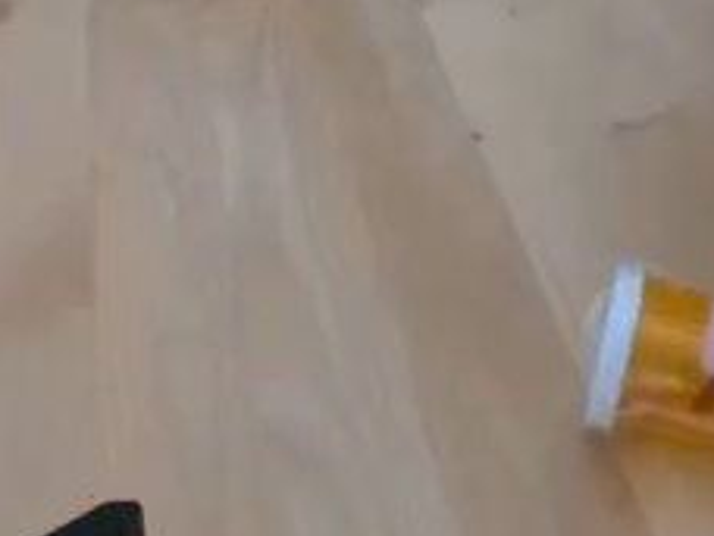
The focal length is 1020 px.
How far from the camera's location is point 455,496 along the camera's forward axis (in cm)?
26.5

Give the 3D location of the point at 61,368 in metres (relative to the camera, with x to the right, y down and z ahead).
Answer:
(-0.091, 0.031, 0.310)

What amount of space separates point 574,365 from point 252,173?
141 millimetres

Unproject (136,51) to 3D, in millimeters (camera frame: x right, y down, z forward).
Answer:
(-93, -90, 435)

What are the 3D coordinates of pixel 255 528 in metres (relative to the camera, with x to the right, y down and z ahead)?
(-0.027, 0.069, 0.264)

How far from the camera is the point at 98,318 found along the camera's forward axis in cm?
32.4

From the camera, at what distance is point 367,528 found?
26.1cm

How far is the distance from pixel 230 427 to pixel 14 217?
131 millimetres

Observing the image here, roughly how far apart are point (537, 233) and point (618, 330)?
0.277ft

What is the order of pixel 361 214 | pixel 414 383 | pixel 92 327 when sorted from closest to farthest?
pixel 414 383 → pixel 92 327 → pixel 361 214

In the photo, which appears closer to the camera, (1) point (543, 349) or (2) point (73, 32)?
(1) point (543, 349)

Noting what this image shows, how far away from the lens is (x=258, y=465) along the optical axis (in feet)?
0.912

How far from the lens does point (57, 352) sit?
31.4 centimetres

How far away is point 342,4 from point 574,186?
15.2 centimetres

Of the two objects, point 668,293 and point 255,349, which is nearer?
point 668,293

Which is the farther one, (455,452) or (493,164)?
(493,164)

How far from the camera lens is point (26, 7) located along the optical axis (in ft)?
1.535

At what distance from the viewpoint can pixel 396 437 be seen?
0.281 m

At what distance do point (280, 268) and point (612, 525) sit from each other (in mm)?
137

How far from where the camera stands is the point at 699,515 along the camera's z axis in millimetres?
255

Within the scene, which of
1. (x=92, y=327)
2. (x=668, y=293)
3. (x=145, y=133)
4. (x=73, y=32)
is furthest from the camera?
(x=73, y=32)

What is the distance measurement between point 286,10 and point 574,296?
20.3 centimetres

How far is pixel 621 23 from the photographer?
0.419 metres
